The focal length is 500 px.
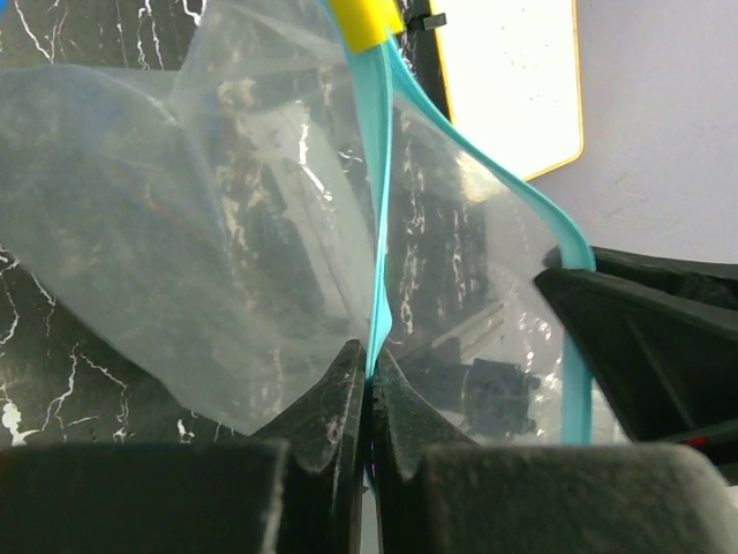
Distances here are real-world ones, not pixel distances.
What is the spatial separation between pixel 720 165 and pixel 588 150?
0.555ft

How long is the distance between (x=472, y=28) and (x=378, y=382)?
0.60m

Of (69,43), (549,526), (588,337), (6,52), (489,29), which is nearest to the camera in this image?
(549,526)

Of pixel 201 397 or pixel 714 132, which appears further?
pixel 714 132

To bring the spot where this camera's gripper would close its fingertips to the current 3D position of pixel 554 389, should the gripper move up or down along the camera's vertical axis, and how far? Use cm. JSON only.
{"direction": "down", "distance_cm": 2.7}

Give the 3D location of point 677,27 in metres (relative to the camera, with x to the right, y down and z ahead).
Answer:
(0.412, -0.333, 0.656)

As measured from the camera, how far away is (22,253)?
25.9 cm

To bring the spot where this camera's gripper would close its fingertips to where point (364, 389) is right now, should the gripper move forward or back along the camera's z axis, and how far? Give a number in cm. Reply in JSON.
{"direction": "back", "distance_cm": 4.7}

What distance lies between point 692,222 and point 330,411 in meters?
0.76

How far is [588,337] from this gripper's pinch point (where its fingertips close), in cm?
10.3

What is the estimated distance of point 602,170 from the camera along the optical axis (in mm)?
735

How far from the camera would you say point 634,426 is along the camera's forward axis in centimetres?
19.9

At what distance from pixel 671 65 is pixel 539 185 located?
23.3 cm

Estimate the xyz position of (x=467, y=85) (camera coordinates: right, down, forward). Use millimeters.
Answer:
(123, -238, 620)

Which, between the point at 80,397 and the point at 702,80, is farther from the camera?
the point at 702,80

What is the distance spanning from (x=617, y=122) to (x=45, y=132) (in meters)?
0.71

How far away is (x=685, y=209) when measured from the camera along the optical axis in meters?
0.69

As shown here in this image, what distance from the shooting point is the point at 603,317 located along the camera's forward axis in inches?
7.63

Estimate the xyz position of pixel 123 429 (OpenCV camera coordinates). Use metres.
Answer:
(-0.152, 0.095, 0.309)

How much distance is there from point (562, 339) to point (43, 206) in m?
0.27

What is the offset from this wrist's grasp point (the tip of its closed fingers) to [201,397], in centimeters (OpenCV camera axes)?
(-11.4, 6.2, 19.2)

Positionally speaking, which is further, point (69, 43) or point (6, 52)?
point (69, 43)

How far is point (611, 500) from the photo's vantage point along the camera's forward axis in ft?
0.10

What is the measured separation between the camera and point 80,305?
0.28 metres

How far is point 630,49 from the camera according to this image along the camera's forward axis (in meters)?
0.69

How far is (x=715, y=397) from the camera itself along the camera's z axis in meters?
0.18

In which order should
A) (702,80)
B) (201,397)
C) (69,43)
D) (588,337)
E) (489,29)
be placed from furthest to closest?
(702,80)
(489,29)
(201,397)
(69,43)
(588,337)
